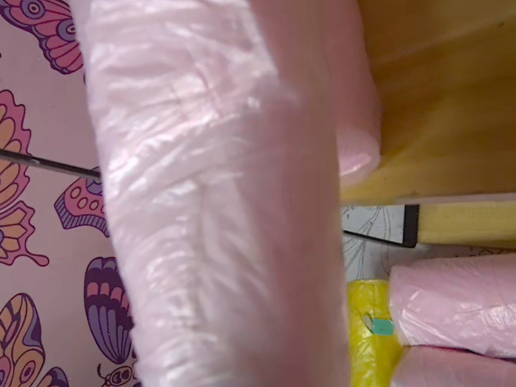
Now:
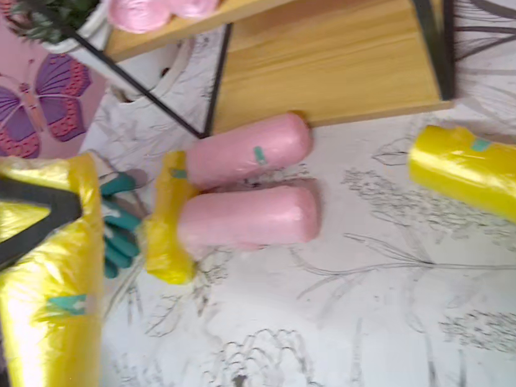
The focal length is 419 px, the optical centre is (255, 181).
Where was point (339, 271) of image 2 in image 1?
out of view
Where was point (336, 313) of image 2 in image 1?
out of view
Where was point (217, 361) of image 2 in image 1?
out of view
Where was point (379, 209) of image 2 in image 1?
out of view
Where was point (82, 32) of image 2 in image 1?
hidden
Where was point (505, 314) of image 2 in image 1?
out of view
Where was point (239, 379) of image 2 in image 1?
out of view
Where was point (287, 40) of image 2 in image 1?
out of view
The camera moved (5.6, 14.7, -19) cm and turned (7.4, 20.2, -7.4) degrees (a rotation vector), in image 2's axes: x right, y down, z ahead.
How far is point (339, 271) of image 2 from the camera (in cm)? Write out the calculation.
Match in image 1: out of view, so can't triangulate
Depth ≈ 38.2 cm
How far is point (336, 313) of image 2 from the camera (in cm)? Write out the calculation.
Match in image 1: out of view, so can't triangulate
Depth ≈ 37.0 cm
